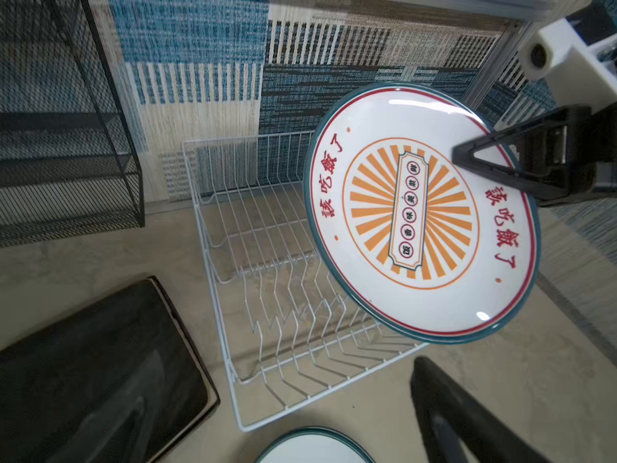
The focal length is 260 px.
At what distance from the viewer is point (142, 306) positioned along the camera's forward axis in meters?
0.355

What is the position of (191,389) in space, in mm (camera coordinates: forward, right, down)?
(314, -147, 183)

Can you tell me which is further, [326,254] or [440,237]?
[440,237]

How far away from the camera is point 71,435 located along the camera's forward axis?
26.1 cm

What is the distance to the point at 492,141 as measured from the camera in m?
0.238

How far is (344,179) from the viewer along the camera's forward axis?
211 mm

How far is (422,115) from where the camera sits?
0.242 meters

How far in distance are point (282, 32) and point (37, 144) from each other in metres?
0.412

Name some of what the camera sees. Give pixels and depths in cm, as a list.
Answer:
- black square plate (90, 381): 29.1 cm

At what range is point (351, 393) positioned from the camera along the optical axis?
39.7 centimetres

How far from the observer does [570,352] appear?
1.757ft

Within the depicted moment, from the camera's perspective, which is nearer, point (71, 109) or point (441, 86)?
point (71, 109)

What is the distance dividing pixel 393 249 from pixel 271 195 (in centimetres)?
43.3

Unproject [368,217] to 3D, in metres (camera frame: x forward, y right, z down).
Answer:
(0.210, 0.046, -0.011)

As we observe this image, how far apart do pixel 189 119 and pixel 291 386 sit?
45.1cm

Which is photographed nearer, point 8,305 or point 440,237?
point 440,237

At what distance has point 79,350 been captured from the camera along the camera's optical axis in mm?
305

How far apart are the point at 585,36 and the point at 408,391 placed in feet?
1.403
